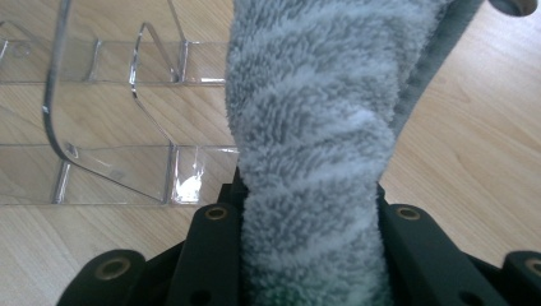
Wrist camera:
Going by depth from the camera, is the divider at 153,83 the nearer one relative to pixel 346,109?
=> no
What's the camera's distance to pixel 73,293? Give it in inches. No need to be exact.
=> 2in
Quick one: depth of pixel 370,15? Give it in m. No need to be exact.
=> 0.06m
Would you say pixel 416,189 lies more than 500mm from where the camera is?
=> no
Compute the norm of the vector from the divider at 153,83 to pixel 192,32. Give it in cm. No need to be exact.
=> 6cm
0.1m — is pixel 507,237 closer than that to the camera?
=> no
